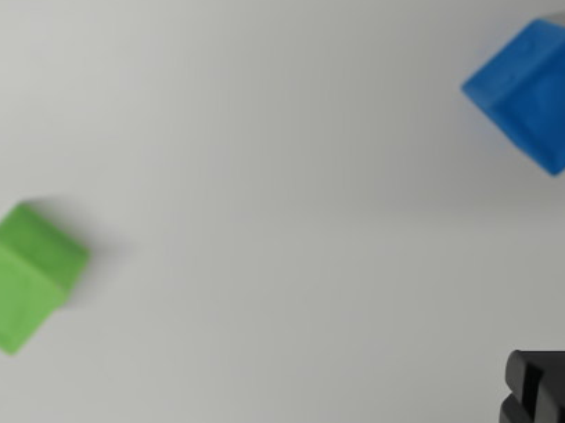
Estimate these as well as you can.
[request] Camera-to-point at (380, 47) range?
[reply] It's roughly 39.4cm from the lens.
[request] how far away is the point at (406, 371) from the camera in this shot
[reply] 46.8cm or so.
[request] Less than 20cm from the camera: is that where the point at (63, 268) is? Return a boolean.
[reply] false
[request] i need the depth for the point at (0, 303)
[reply] The depth is 38.9cm.
[request] Could you work out the distance between the point at (63, 268) and the point at (435, 296)?
[reply] The distance is about 22.8cm.
[request] Is the camera more than 30cm away from the point at (445, 147)? Return a boolean.
[reply] true
